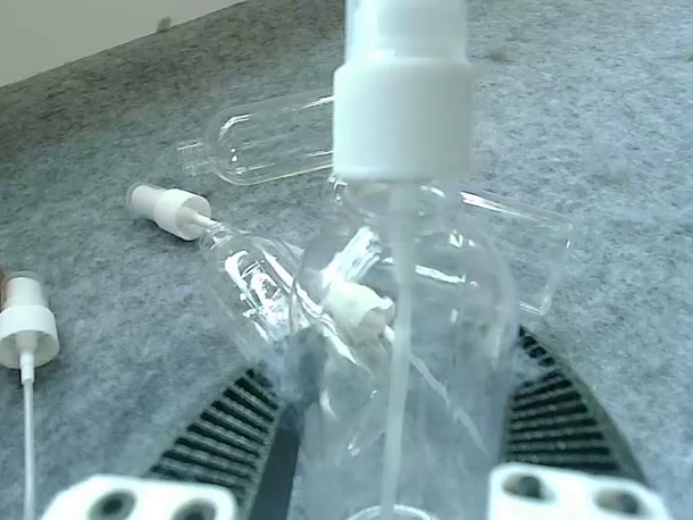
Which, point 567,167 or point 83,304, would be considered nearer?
point 83,304

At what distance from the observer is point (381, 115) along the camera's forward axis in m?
0.091

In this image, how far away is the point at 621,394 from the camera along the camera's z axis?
19.4cm

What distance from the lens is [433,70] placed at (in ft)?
0.299

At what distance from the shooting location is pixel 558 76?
0.344 m

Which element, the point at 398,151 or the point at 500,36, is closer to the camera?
the point at 398,151

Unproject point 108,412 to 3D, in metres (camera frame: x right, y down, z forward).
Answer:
(-0.092, 0.059, 0.199)

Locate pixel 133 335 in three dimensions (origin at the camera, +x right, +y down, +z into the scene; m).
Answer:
(-0.093, 0.033, 0.223)

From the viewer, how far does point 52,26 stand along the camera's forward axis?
0.374 metres

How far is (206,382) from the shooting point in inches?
8.10

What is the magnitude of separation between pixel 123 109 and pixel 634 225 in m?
0.315

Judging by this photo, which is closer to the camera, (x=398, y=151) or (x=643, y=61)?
(x=398, y=151)

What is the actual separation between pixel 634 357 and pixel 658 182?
114 millimetres

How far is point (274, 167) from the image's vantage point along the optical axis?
294 mm

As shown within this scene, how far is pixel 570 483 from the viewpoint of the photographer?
7.6cm

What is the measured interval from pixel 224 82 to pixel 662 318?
0.301 meters

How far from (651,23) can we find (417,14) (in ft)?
1.290
